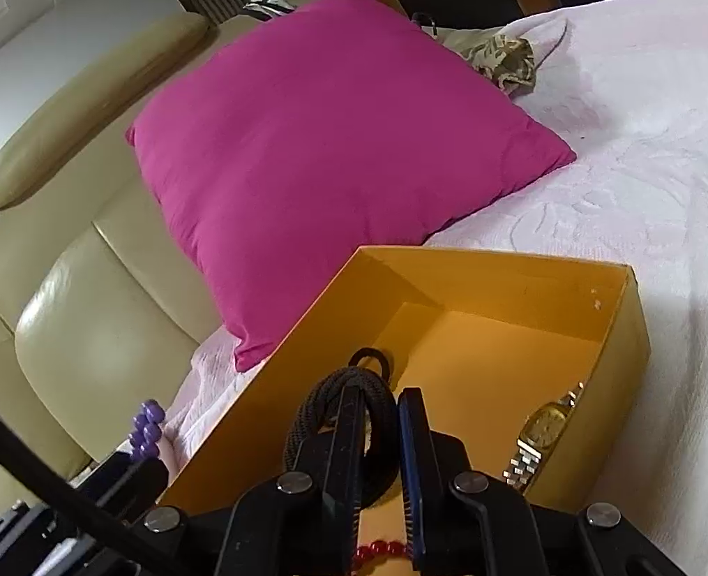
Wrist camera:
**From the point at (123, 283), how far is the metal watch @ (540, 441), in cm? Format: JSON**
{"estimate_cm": 47.9}

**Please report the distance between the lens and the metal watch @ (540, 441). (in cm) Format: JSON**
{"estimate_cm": 17.6}

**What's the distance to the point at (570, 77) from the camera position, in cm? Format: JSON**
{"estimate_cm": 41.0}

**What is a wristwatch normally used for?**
It is worn on the wrist to tell the time.

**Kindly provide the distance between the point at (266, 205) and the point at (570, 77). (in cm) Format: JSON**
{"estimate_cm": 37.1}

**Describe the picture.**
A black gripper reaches into an open yellow-orange box holding a dark coiled cord, a watch and red beads, with a pink cushion behind it on a sofa covered by a pale cloth.

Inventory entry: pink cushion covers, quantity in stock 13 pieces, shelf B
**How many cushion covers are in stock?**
13 pieces

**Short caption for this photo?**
Gripper reaching into an open box

